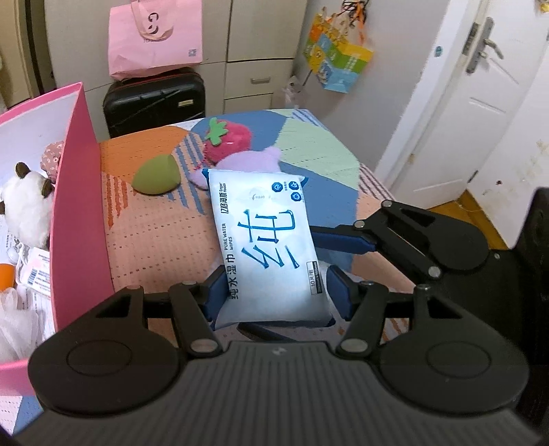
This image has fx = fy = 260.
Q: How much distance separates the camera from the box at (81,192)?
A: About 16.7 cm from the camera.
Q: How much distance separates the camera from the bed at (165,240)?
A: About 22.9 cm from the camera.
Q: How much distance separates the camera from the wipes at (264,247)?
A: About 15.8 cm from the camera.
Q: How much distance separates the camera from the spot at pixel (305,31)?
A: About 95.1 cm from the camera.
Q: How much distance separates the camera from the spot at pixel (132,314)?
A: About 6.9 cm from the camera.
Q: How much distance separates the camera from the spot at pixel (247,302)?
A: About 13.5 cm from the camera.
